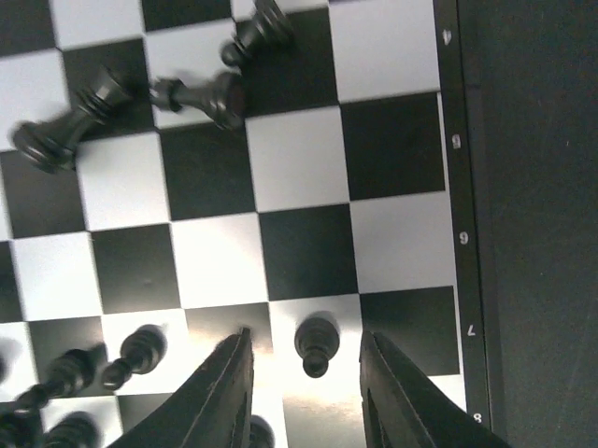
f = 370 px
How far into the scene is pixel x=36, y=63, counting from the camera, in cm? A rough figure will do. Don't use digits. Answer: thirteen centimetres
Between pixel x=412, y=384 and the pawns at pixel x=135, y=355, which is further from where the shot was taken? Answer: the pawns at pixel x=135, y=355
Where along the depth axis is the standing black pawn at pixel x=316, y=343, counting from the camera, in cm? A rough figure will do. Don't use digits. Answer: twelve centimetres
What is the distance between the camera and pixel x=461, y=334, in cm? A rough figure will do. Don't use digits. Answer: twelve centimetres
